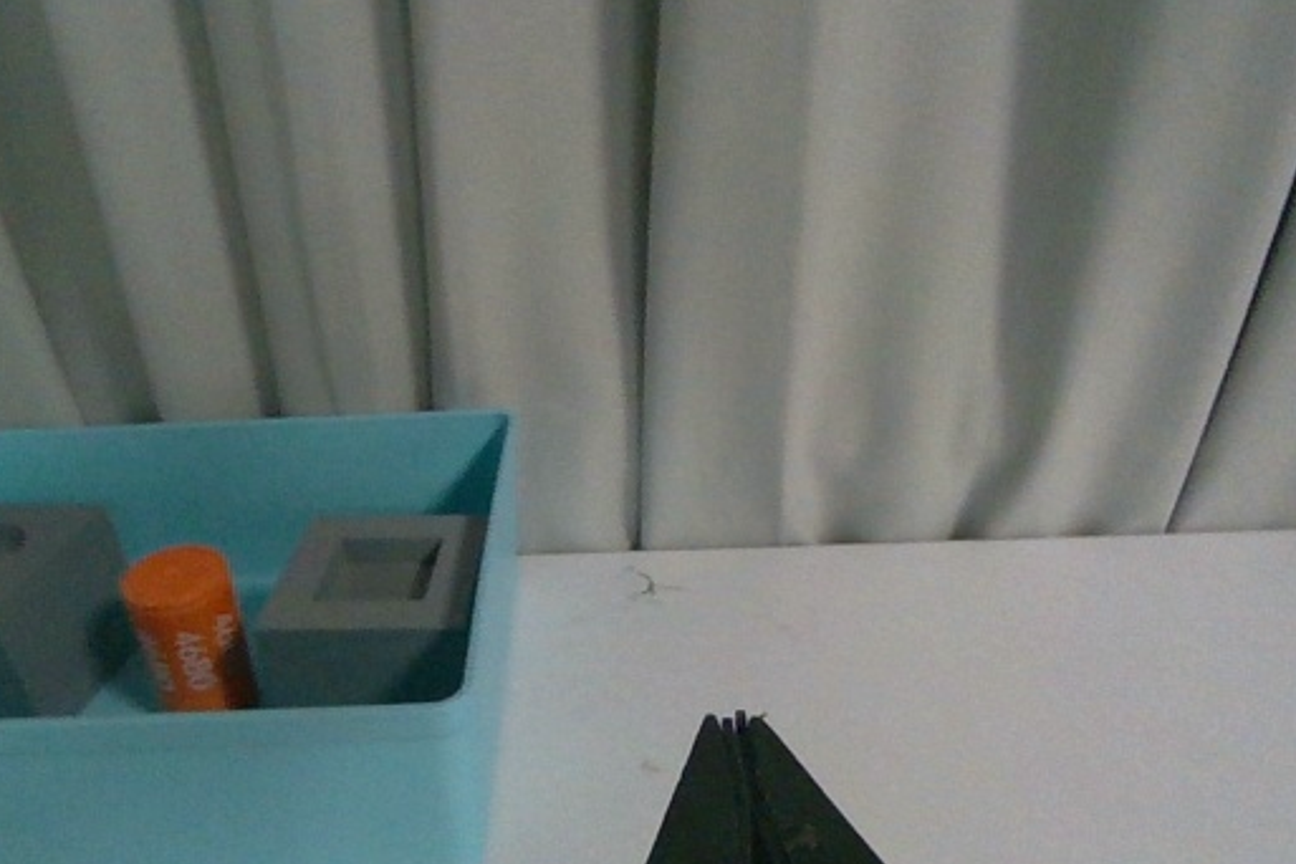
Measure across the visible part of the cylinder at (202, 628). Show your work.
Physical size: about 4.3 cm
Edge pixels: (140, 644), (240, 619)
Apparent size = sqrt((240 - 140)^2 + (644 - 619)^2) = 103 px
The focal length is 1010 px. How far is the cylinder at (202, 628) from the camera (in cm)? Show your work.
Distance from the camera = focal length * physical size / apparent size = 1010 * 4.3 / 103 = 42.2 cm
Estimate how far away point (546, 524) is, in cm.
60.3
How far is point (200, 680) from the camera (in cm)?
45.7
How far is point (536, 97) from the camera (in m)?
0.472
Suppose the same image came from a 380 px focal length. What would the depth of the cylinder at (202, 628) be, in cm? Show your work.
Distance from the camera = focal length * physical size / apparent size = 380 * 4.3 / 103 = 15.9 cm
